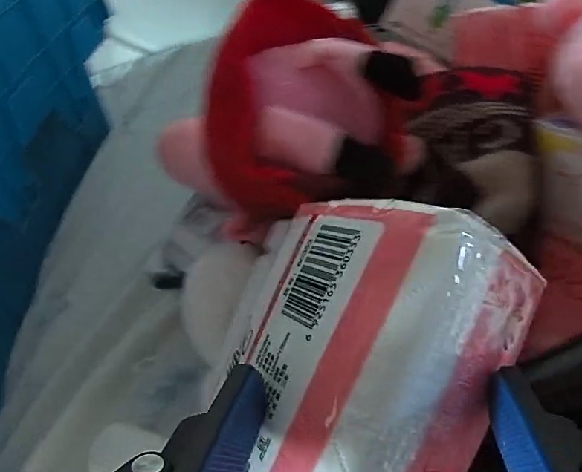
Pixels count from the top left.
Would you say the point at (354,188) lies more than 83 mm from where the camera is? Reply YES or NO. YES
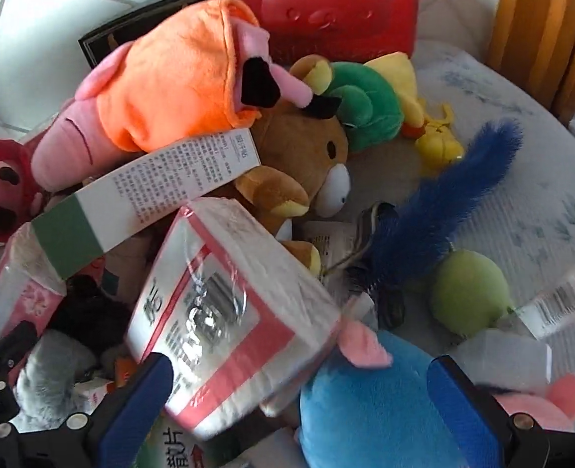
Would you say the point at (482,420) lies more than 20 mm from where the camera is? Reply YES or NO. YES
